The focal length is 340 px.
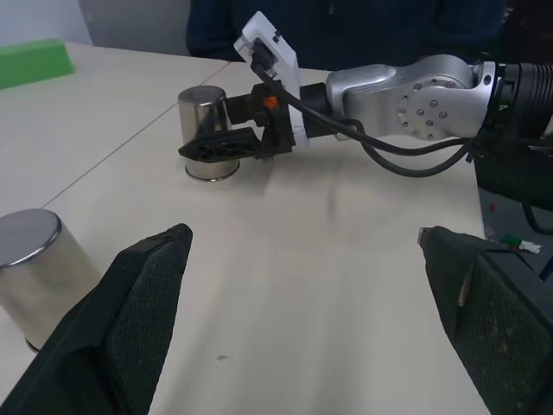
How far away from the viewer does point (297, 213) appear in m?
0.30

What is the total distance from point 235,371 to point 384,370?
8.8 cm

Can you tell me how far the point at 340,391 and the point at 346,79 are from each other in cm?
23.0

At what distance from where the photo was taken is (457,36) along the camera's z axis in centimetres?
57.7

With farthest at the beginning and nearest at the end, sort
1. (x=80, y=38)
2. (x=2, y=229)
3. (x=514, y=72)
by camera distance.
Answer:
(x=80, y=38)
(x=514, y=72)
(x=2, y=229)

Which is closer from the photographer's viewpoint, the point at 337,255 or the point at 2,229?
the point at 2,229

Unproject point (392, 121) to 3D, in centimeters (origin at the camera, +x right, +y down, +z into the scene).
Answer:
(9.6, -7.2, 28.0)

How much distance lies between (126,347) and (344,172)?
31.0 centimetres

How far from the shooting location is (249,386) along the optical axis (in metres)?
0.20

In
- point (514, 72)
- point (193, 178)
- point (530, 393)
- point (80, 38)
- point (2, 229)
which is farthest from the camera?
point (80, 38)

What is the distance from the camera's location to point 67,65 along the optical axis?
574 mm

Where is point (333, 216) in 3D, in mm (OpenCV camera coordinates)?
(50, 7, 302)

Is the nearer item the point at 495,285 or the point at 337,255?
the point at 495,285

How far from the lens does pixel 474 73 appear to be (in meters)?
0.25

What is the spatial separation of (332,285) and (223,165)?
0.542 ft

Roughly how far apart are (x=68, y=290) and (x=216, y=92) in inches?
7.94

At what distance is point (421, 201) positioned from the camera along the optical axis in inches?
12.47

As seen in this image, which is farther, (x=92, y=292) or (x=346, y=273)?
(x=346, y=273)

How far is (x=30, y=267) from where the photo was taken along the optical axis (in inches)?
6.83

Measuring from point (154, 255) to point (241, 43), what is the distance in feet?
0.75

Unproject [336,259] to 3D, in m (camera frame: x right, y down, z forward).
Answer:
(0.047, 0.040, 0.265)

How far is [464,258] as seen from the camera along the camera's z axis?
7.7 centimetres

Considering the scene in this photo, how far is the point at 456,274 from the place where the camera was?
0.08 metres
